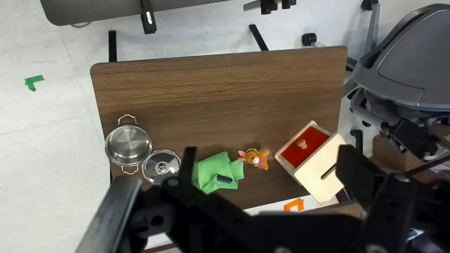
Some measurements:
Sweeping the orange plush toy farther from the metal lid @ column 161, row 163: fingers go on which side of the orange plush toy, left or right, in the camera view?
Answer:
Left.
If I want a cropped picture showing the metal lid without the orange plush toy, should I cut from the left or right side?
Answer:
Right.
